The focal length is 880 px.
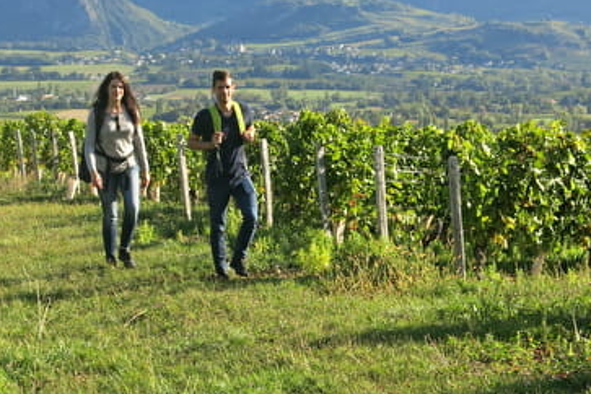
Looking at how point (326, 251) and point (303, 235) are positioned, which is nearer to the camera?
point (326, 251)

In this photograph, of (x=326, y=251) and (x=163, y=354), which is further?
(x=326, y=251)

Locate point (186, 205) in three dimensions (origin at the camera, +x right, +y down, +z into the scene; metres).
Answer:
(-2.11, 0.17, 16.86)

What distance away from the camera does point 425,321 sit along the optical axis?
8317 mm

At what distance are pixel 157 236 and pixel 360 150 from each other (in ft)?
11.9

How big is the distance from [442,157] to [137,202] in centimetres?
479

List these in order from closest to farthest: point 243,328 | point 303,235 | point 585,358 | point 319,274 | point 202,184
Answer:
point 585,358, point 243,328, point 319,274, point 303,235, point 202,184

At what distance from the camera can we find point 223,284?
10237 mm

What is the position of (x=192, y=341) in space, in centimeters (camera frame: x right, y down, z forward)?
(-92, 129, 784)

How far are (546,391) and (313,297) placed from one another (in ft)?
11.4

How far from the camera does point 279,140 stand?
17272mm

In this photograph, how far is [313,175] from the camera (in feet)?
51.4

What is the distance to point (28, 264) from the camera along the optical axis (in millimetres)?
11895

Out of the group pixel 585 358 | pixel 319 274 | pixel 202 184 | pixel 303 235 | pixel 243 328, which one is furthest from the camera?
pixel 202 184

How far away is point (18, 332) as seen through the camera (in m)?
8.24

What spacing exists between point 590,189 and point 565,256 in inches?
37.6

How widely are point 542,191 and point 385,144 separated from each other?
3993 mm

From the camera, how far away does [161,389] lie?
650 centimetres

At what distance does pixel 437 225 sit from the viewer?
1365cm

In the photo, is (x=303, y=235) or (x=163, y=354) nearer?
(x=163, y=354)

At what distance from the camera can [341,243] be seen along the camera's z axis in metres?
12.3

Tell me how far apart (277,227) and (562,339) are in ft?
26.4

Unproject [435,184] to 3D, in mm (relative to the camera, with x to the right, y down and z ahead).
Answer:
(2036, -183, 13008)
